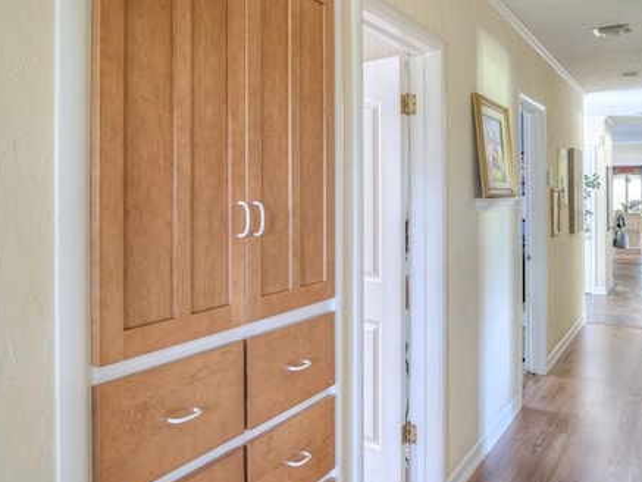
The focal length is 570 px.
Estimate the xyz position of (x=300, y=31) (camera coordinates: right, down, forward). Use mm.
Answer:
(-55, -565, 1546)

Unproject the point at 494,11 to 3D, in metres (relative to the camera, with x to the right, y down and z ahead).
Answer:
(0.97, -1.28, 3.16)

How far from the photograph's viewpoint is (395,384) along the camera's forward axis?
8.36ft

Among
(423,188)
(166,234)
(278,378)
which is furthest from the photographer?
(423,188)

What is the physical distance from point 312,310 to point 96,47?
35.6 inches

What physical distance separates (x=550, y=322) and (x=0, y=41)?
4477 mm

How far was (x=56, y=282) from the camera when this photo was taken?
0.99m

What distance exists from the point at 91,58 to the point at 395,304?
1798 millimetres

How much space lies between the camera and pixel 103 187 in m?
1.04

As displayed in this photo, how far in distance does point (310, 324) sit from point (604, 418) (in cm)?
280

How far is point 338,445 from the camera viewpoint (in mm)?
1761

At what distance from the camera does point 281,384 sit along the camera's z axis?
4.94ft

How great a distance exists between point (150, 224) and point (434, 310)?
5.34 ft

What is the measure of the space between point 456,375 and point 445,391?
17 cm

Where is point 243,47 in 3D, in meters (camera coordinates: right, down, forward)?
(-0.18, -0.45, 1.34)

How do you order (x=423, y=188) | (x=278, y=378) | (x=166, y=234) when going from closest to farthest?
(x=166, y=234) < (x=278, y=378) < (x=423, y=188)

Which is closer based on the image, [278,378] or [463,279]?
[278,378]

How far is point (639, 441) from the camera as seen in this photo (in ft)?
10.5

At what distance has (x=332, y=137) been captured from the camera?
5.57ft

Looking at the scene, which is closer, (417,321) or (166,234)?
(166,234)

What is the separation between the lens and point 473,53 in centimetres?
287

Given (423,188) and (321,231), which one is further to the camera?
(423,188)

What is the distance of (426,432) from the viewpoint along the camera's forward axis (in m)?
2.50
